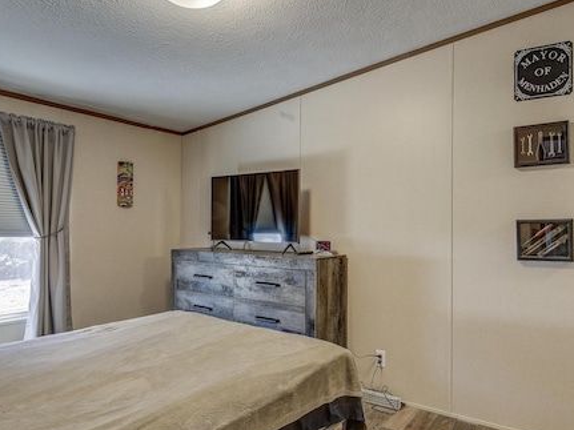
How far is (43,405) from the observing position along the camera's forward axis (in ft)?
4.44

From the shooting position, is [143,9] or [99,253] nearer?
[143,9]

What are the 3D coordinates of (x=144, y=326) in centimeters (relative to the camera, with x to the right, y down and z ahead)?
(-82, 66, 232)

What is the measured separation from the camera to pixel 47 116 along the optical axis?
3.82m

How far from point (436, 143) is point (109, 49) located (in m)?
2.34

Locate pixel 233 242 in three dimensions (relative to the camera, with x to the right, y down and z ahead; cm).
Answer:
(-54, 31, 412)

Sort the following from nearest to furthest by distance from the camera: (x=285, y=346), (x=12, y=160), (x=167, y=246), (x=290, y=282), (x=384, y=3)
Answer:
(x=285, y=346) → (x=384, y=3) → (x=290, y=282) → (x=12, y=160) → (x=167, y=246)

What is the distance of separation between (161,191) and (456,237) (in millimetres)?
3379

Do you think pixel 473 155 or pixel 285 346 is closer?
pixel 285 346

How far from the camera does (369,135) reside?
307 centimetres

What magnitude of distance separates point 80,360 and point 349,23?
2374 mm

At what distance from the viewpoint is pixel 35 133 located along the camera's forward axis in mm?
3696

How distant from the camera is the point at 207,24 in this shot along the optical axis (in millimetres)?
2511

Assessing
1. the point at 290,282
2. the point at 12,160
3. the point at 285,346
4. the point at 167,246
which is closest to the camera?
the point at 285,346

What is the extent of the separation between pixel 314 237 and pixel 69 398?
228 centimetres

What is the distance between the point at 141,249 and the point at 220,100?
1.87 metres

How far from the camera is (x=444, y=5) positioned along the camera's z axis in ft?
7.50

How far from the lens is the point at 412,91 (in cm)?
285

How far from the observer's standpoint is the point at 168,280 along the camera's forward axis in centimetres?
470

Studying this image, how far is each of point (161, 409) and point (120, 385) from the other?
33 centimetres

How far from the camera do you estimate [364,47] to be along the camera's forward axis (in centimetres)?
277

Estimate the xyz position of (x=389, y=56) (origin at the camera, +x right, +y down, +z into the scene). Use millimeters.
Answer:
(791, -1195, 2922)
